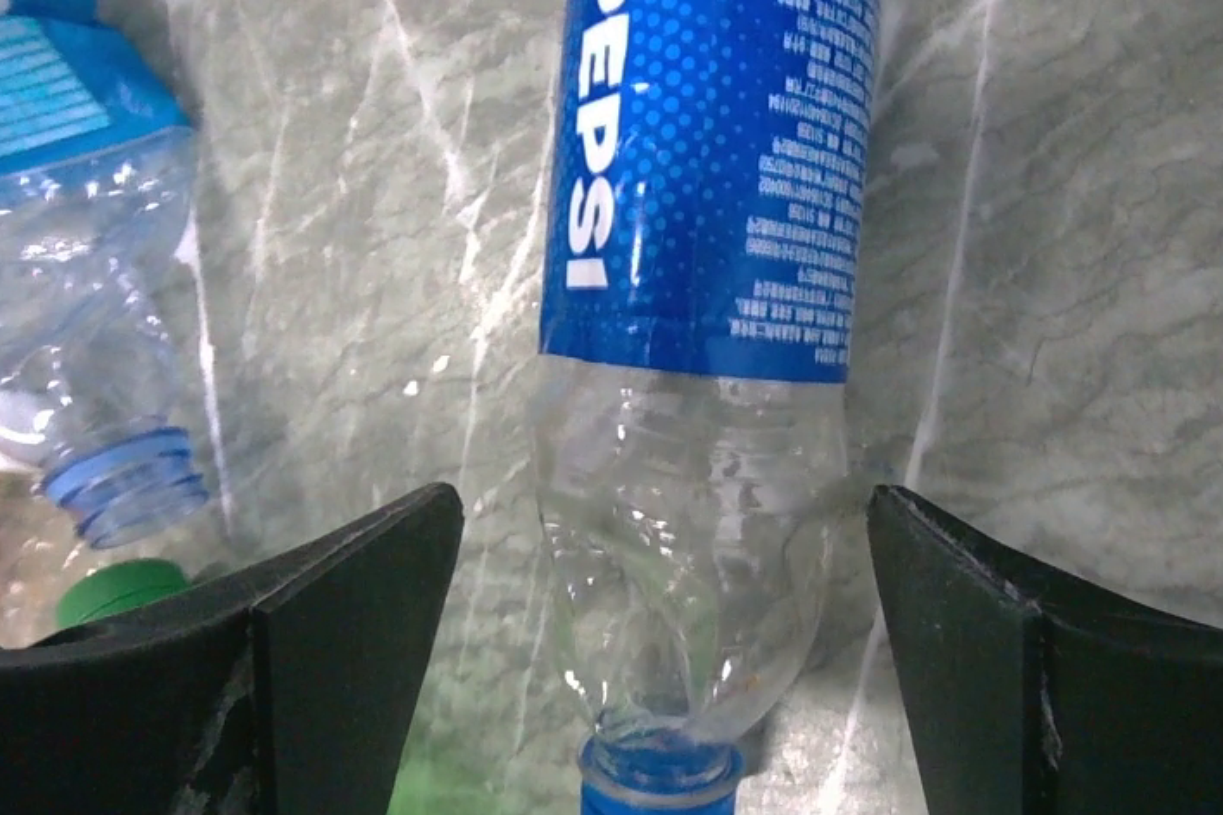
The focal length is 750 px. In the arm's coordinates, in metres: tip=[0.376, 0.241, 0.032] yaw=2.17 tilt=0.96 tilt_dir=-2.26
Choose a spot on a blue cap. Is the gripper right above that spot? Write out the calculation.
Blue cap: pixel (128, 487)
Where the gripper would land: (665, 504)
Error right in the image: about -0.138 m
Error up in the image: about 0.001 m
Image right, in the arm's axes = (cos(yaw), sin(yaw)) = (cos(2.17), sin(2.17)) = (-0.564, 0.826)
Image up, in the arm's axes = (-sin(yaw), cos(yaw)) = (-0.826, -0.564)
Move = error right * image right + error up * image up = -0.138 * (-0.564, 0.826) + 0.001 * (-0.826, -0.564) = (0.077, -0.115) m
Goal = tip + move = (0.376, 0.241) + (0.077, -0.115) = (0.453, 0.126) m
Distance to move = sqrt(0.077^2 + (-0.115)^2) = 0.138 m
Lined up (within 0.02 m)? 0.138 >= 0.02, so no
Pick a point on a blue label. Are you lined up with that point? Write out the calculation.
Blue label: pixel (714, 87)
Where the gripper would land: (665, 504)
Error right in the image: about 0.025 m
Error up in the image: about 0.063 m
Image right, in the arm's axes = (cos(yaw), sin(yaw)) = (cos(2.17), sin(2.17)) = (-0.564, 0.826)
Image up, in the arm's axes = (-sin(yaw), cos(yaw)) = (-0.826, -0.564)
Move = error right * image right + error up * image up = 0.025 * (-0.564, 0.826) + 0.063 * (-0.826, -0.564) = (-0.066, -0.015) m
Goal = tip + move = (0.376, 0.241) + (-0.066, -0.015) = (0.310, 0.226) m
Distance to move = sqrt((-0.066)^2 + (-0.015)^2) = 0.068 m
Lined up (within 0.02 m)? 0.068 >= 0.02, so no
